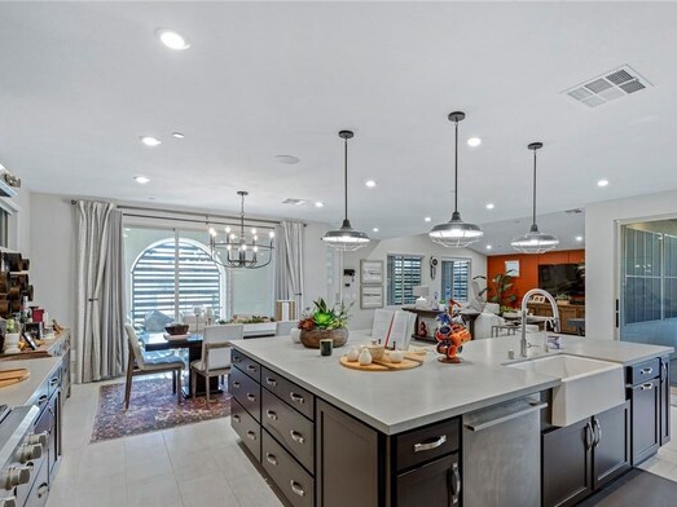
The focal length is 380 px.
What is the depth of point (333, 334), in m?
3.074
